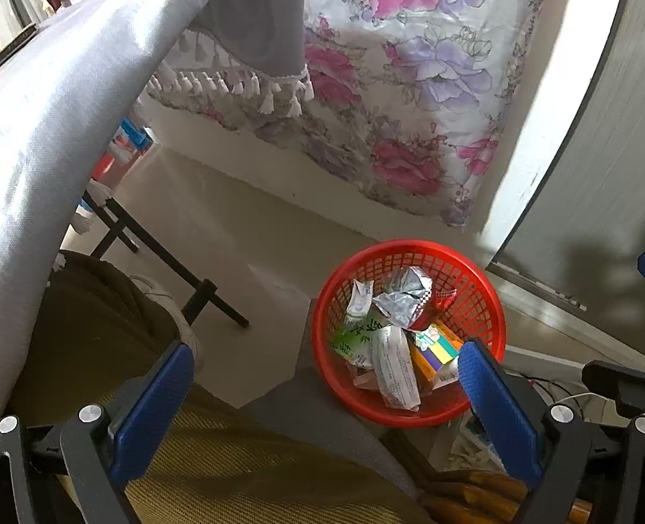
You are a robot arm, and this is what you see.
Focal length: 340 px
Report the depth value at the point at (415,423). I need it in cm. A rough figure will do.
29 cm
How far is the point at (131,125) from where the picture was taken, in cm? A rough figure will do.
107 cm
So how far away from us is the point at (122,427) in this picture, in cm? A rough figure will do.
6 cm
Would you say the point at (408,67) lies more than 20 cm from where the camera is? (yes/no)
yes
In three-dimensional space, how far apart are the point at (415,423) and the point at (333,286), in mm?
169 mm
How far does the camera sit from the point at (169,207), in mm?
1020 mm
